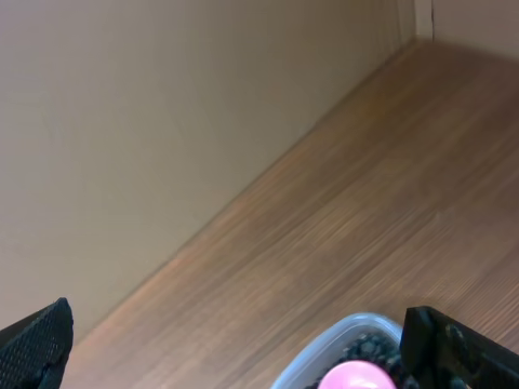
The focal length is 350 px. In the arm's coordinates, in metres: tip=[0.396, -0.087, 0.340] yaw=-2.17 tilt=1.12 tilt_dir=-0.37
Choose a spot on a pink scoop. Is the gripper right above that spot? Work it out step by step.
Pink scoop: at (366, 371)
Spot straight below the gripper: below the picture
Offset right in the picture ~ -0.010 m
Offset up in the picture ~ 0.036 m
Picture right, in the arm's axes = (cos(yaw), sin(yaw)) = (cos(-2.17), sin(-2.17)) = (-0.564, -0.826)
Picture up, in the arm's axes = (-sin(yaw), cos(yaw)) = (0.826, -0.564)
Move = offset right * picture right + offset up * picture up = -0.010 * (-0.564, -0.826) + 0.036 * (0.826, -0.564) = (0.035, -0.012) m
Target = tip + move = (0.396, -0.087) + (0.035, -0.012) = (0.431, -0.099) m
Length of the move = sqrt(0.035**2 + (-0.012)**2) = 0.037 m
Lined up (within 0.02 m)? 0.037 >= 0.02, so no
